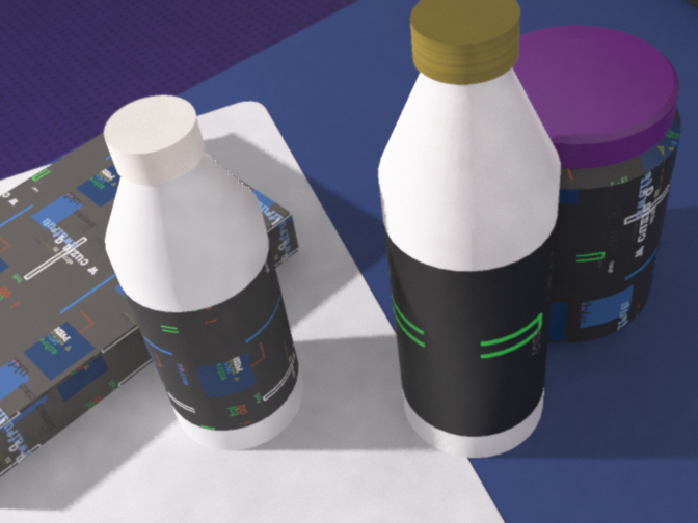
Measured from the camera, the book at <9, 322> is forty-one centimetres away.
From the camera, the spot at <386, 312> is more distant than the bottle at <470, 232> by fifteen centimetres.
Straight-line distance, the bottle at <470, 232> to the spot at <527, 268>: three centimetres.
In camera coordinates, the spot at <299, 319> has a depth of forty-two centimetres.
